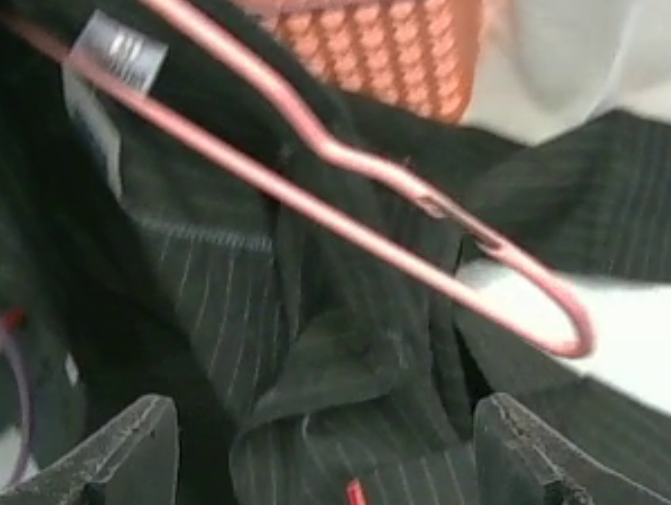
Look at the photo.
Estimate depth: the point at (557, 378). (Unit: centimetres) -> Close to 53.1 centimetres.
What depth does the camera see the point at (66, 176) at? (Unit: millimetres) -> I'd say 414 millimetres.
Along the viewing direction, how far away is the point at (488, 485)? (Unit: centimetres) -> About 13.5 centimetres from the camera.
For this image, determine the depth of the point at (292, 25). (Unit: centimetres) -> 57.6 centimetres, roughly.
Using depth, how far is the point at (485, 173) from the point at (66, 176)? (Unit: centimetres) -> The distance is about 30.2 centimetres.
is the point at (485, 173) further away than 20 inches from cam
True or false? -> True.
